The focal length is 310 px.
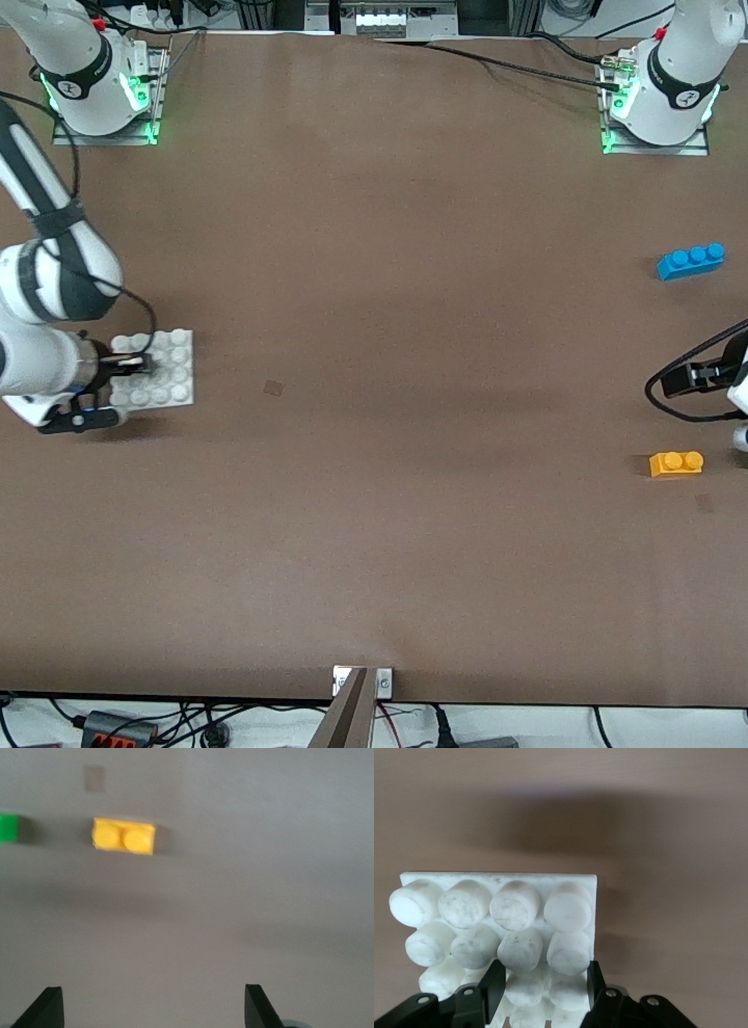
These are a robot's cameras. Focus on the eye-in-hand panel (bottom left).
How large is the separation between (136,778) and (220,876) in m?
0.154

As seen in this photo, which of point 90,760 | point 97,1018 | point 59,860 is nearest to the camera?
point 90,760

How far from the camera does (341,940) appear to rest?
420mm

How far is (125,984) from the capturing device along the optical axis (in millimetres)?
416

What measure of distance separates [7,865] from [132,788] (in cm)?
17.9

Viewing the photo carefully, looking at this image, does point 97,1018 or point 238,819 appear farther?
point 97,1018

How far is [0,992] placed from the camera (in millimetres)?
407

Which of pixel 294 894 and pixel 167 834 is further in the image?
pixel 294 894

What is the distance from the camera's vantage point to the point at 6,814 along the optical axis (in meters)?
0.331

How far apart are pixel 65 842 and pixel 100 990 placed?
0.663ft

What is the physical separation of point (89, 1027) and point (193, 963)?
174 mm

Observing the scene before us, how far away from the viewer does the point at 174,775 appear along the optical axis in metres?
0.352

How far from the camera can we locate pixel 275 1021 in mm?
119

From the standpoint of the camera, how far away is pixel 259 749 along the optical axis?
351mm

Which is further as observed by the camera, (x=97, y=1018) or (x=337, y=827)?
(x=97, y=1018)

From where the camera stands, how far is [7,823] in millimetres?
331

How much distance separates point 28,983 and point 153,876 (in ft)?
0.731

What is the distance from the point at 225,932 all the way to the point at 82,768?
0.873 feet

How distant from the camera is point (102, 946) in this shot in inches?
15.75

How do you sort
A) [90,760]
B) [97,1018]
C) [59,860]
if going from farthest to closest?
1. [97,1018]
2. [59,860]
3. [90,760]

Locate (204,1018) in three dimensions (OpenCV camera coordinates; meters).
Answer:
(0.024, 0.183, 0.438)

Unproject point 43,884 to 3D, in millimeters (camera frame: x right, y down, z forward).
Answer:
(-177, -4, 374)

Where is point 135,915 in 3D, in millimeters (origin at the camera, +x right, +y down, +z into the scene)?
(-65, 34, 392)
